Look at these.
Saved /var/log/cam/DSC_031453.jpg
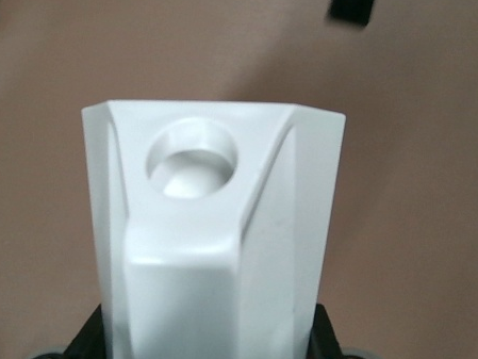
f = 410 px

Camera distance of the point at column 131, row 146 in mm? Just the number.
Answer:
128
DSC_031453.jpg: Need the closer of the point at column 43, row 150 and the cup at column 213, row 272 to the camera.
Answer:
cup at column 213, row 272
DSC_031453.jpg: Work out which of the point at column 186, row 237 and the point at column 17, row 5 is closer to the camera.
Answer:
point at column 186, row 237
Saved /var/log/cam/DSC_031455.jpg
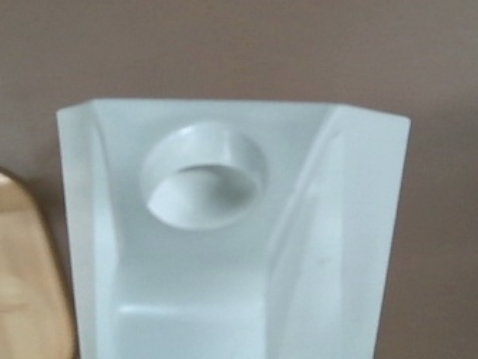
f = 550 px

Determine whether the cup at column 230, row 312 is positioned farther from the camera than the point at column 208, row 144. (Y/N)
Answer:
N
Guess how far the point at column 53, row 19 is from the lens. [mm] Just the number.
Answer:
465
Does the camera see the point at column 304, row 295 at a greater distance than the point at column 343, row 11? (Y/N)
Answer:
N
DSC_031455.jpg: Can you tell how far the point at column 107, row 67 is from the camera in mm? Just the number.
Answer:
468
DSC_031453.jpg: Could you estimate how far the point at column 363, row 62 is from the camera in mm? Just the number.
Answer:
590
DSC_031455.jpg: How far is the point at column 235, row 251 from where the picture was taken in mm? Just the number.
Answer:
117
